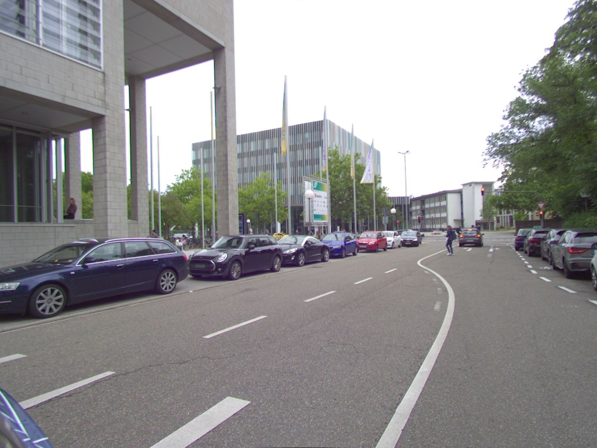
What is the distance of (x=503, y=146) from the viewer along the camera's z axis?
30419 millimetres

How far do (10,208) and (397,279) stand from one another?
11.9 meters

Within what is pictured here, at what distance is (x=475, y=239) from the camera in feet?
97.6

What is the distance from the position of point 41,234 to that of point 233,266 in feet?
19.4

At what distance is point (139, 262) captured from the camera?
9.00m

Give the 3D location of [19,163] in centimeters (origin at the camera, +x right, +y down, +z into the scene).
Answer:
(-959, -201, 1298)

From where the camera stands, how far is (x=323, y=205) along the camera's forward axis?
1141 inches

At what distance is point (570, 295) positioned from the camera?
26.5ft

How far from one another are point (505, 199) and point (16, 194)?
71.5 m

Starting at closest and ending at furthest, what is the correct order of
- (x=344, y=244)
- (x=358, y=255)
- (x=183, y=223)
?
1. (x=344, y=244)
2. (x=358, y=255)
3. (x=183, y=223)

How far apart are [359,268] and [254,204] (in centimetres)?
4113

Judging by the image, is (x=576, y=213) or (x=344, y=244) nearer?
(x=344, y=244)

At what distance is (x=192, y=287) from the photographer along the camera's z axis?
11.0 meters

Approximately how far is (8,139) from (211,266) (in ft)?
27.9

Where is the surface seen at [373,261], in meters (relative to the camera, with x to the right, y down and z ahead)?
(4.07, 1.94, 19.98)

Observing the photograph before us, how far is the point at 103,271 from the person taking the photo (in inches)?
322

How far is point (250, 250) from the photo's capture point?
13023mm

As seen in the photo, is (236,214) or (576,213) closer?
(236,214)

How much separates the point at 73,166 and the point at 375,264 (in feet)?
56.5

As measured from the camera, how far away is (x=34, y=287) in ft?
23.0

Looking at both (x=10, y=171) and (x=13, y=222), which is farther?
(x=10, y=171)

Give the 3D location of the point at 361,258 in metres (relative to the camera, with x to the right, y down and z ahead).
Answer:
(3.97, 2.08, 23.24)

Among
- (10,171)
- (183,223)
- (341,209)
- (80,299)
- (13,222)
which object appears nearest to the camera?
(80,299)
